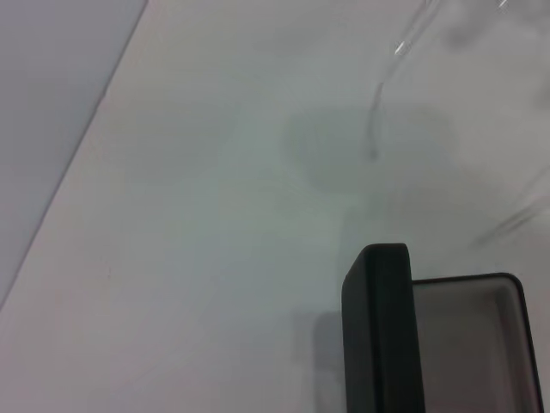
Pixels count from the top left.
1. Report the depth difference of the point at [41, 144] with respect to the point at [294, 280]. Measure in inches. Digits only.
3.8
2. Depth reading at the point at [382, 90]? Measure in inches. Digits only.
14.0
3. distance camera the point at [208, 337]
Measure in inches. Digits only.
12.8
